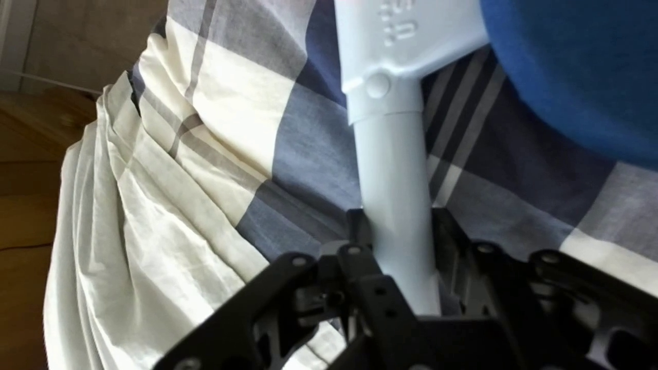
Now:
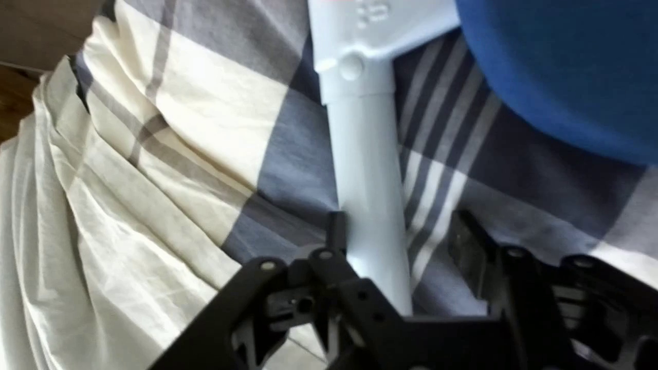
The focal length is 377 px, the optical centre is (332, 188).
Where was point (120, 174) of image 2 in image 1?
[160, 164]
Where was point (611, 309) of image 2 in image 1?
on the gripper
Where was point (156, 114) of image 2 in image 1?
[193, 113]
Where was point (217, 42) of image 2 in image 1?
[243, 48]
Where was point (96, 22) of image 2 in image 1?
[150, 38]
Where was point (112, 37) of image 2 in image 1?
[162, 49]
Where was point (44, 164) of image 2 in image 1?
[102, 157]
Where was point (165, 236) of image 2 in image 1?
[193, 217]
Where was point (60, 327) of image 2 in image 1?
[105, 294]
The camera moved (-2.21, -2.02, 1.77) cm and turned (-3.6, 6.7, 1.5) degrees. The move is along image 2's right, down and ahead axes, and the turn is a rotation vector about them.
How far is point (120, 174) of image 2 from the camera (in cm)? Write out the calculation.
Same point in image 1: (160, 164)
Lens distortion: small
With the camera's turn undone = (160, 164) rotated by (3.6, -6.7, -1.5) degrees = (101, 143)
Parallax in y = 143 − 174 = -31 px
Pixels from centre = 143 − 188 = -45 px
Depth = (focal length × move down − pixels from centre × move ahead) / parallax = (377 × (-2.02) − (-45) × 1.77) / (-31) = (-761.54 − (-79.65)) / (-31) = -681.89 / (-31) = 22.0 cm
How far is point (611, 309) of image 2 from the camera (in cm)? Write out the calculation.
Same point in image 1: it moves with the camera, so can't triangulate
Estimated depth ≈ 10.5 cm
